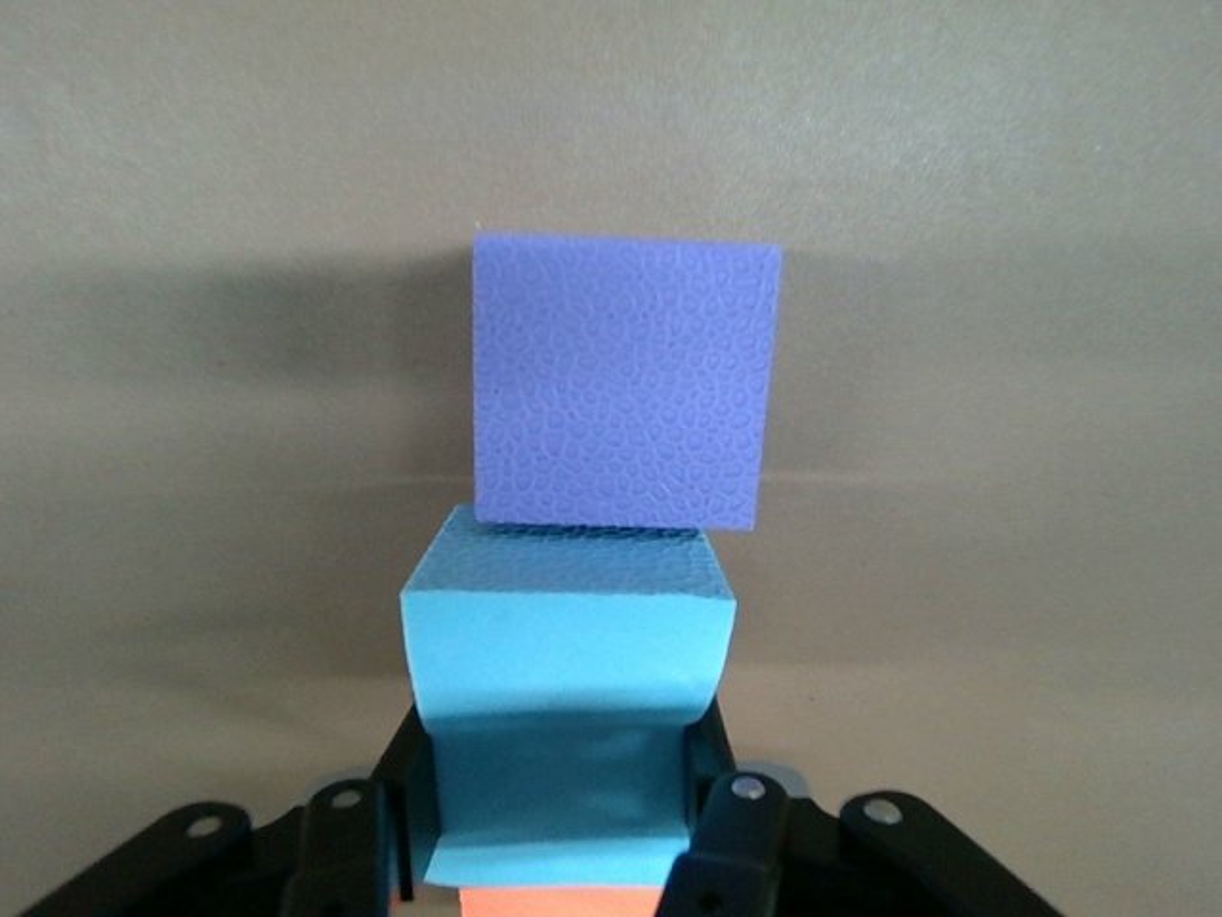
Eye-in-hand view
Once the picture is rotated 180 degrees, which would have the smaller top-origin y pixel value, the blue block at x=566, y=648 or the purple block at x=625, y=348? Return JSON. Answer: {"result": "the blue block"}
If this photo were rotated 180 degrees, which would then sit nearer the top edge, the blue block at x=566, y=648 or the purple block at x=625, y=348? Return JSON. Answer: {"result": "the blue block"}
